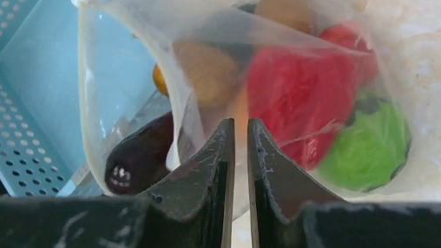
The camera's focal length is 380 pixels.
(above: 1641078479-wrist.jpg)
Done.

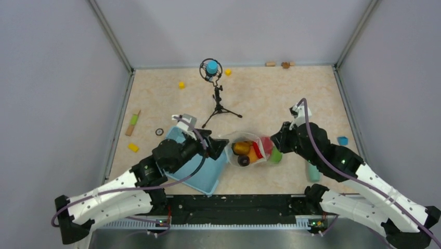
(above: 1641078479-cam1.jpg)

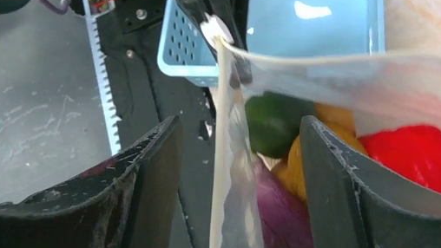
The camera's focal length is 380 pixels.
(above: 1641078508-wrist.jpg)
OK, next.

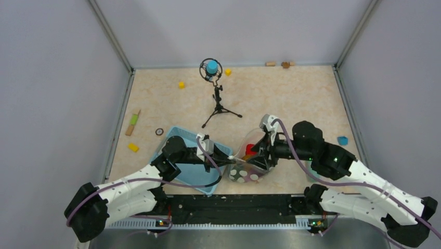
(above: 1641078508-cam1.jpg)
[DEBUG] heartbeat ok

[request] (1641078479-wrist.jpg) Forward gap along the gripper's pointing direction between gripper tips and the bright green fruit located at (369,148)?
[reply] About 5 centimetres
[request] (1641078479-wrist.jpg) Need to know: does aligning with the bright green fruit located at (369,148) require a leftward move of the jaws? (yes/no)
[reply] No
